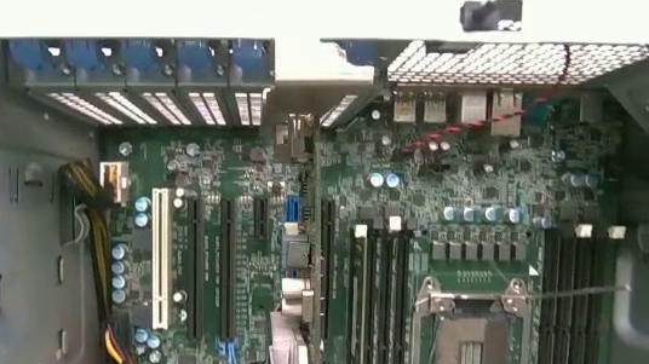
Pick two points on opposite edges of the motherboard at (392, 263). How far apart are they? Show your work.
True span: about 31.6 cm
Opposite edges: (112, 251), (610, 274)
Apparent span = sqrt((610 - 112)^2 + (274 - 251)^2) = 499 px
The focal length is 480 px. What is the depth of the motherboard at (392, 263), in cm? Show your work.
Depth = focal length * true span / apparent span = 480 * 31.6 / 499 = 30.4 cm
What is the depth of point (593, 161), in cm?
29.8
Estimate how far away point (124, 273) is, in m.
0.298
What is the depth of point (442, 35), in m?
0.147
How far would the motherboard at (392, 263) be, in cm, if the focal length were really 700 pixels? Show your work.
Depth = focal length * true span / apparent span = 700 * 31.6 / 499 = 44.3 cm
